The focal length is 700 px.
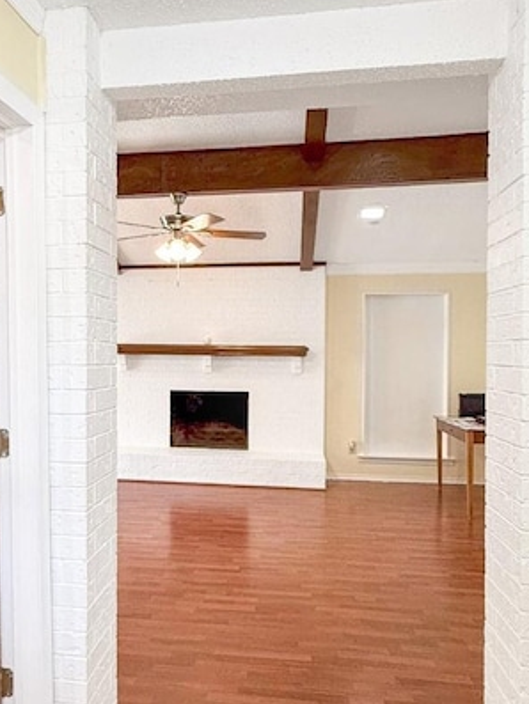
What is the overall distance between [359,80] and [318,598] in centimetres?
275

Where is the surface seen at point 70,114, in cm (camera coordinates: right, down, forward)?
(-57, -68, 207)

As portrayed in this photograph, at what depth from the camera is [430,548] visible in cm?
502

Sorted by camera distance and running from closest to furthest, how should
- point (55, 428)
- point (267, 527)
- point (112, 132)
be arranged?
1. point (55, 428)
2. point (112, 132)
3. point (267, 527)

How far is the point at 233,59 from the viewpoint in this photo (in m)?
2.21

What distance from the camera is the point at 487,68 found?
2.22 m

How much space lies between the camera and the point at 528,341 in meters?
1.97

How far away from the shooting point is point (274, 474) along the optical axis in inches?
286

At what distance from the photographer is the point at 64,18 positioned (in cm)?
209

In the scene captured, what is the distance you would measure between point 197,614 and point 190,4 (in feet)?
9.08

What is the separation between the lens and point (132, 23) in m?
2.21

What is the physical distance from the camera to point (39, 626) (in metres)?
1.91

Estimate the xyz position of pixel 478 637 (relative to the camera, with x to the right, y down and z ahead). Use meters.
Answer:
(1.03, 1.40, 3.39)

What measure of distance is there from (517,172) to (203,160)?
8.62 feet

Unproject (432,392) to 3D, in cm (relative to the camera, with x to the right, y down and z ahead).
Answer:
(175, 48, 775)

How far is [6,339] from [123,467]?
5.69 m

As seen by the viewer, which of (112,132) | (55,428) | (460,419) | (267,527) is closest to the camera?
(55,428)

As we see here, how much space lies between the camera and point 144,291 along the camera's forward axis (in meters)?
7.73

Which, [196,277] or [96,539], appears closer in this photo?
[96,539]

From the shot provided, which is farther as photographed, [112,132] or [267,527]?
[267,527]

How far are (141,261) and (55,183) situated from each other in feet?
18.4

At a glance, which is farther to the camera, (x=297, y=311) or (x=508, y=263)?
(x=297, y=311)

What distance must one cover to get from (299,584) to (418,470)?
12.2 ft
